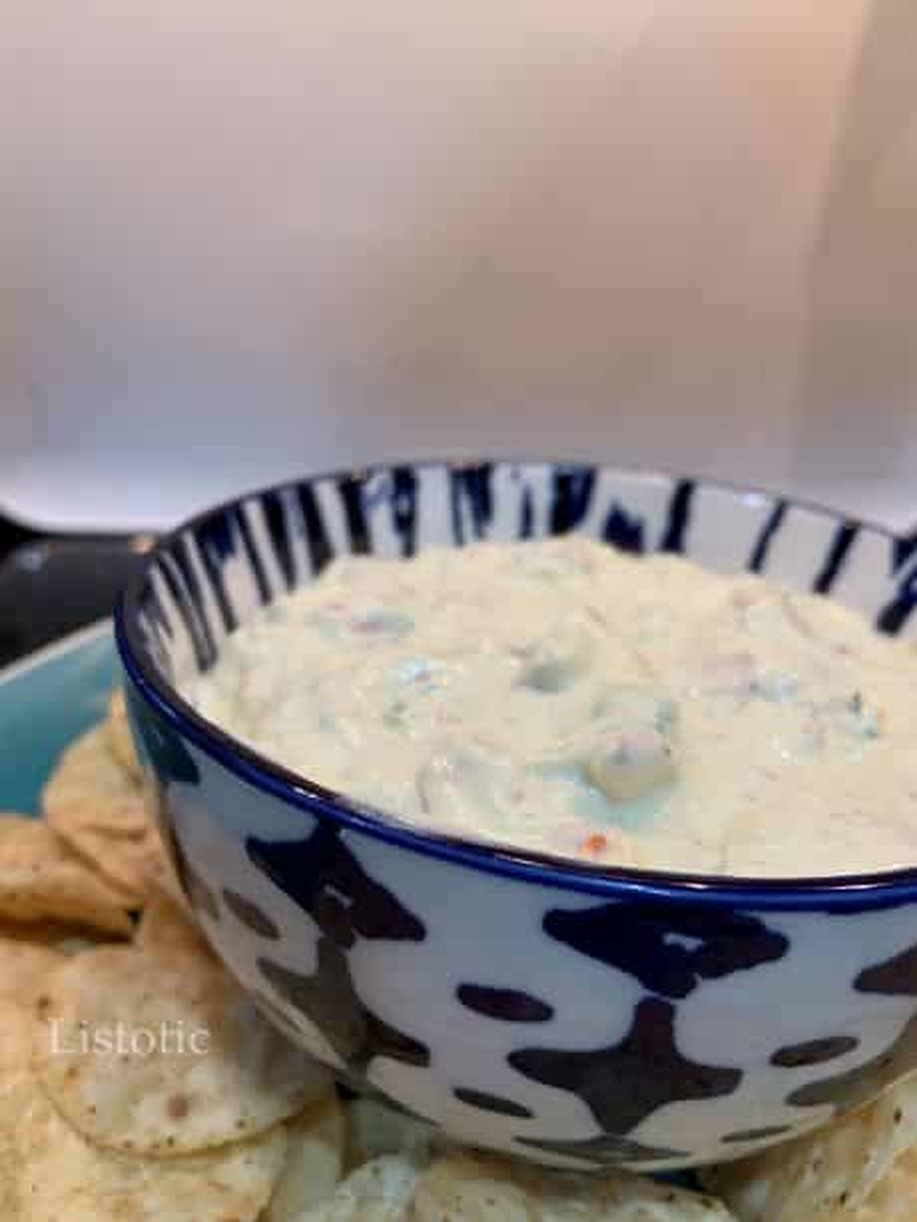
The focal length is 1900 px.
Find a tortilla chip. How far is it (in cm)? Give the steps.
Position in the image: (551, 1197)
Edge pixels: (419, 1189), (730, 1217)
Size in the image = sqrt((730 - 419)^2 + (1217 - 1189)^2) = 312 px
Physical size ≈ 5.0 cm
Depth = focal length * physical size / size in the image = 1900 * 5.0 / 312 = 30.4 cm
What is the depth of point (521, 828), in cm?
29.9
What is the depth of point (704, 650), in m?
0.361
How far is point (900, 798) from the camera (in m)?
0.313
